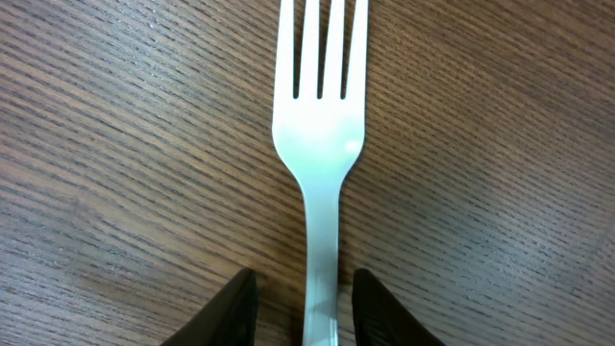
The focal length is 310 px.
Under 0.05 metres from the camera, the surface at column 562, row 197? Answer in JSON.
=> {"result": false}
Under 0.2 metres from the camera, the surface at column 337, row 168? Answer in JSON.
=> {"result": true}
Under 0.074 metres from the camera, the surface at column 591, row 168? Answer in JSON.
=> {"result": false}
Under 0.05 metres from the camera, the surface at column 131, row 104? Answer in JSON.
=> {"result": false}
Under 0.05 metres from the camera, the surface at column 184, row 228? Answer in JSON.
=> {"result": false}
